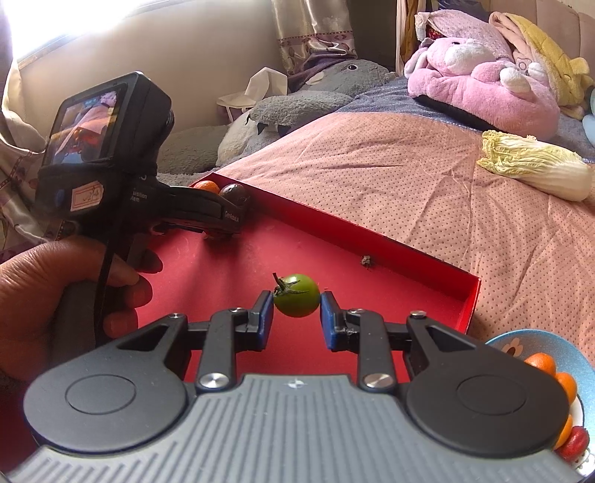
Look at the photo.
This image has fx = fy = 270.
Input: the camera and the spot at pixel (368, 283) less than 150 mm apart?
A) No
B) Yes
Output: A)
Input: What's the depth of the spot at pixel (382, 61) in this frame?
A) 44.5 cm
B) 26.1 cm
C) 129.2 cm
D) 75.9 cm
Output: C)
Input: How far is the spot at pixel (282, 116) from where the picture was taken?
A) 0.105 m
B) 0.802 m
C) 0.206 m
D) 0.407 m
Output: B)
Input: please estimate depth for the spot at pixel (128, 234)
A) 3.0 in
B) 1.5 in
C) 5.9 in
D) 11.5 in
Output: C)
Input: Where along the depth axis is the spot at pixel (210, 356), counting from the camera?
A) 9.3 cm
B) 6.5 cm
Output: B)
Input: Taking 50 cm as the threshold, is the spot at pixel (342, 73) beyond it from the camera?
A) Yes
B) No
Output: A)
